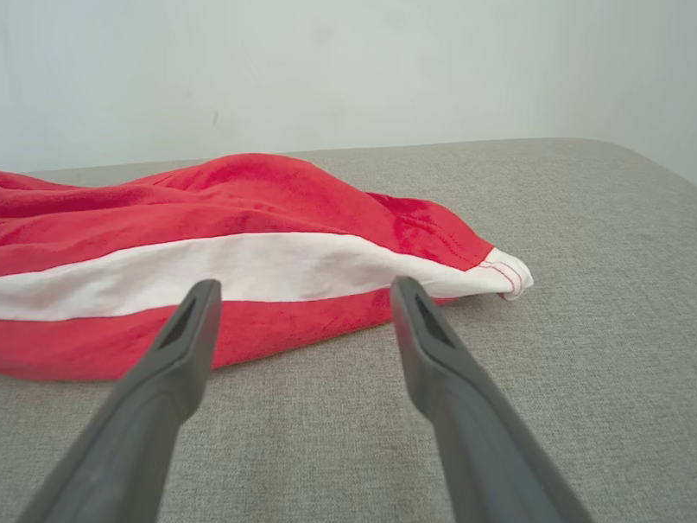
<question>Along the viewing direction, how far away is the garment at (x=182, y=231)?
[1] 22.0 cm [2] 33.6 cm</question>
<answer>[1] 22.0 cm</answer>
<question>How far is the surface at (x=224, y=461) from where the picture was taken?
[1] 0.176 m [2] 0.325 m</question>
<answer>[1] 0.176 m</answer>
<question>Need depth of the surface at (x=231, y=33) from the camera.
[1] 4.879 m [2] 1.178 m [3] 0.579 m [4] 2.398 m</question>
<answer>[3] 0.579 m</answer>
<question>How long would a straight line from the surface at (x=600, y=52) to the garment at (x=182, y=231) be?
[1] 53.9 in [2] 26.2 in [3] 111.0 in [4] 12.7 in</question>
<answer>[2] 26.2 in</answer>
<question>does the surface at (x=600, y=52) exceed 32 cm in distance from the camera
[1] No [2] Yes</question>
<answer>[2] Yes</answer>
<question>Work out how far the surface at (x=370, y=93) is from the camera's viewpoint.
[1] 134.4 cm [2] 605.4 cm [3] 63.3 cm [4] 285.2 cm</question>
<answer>[3] 63.3 cm</answer>
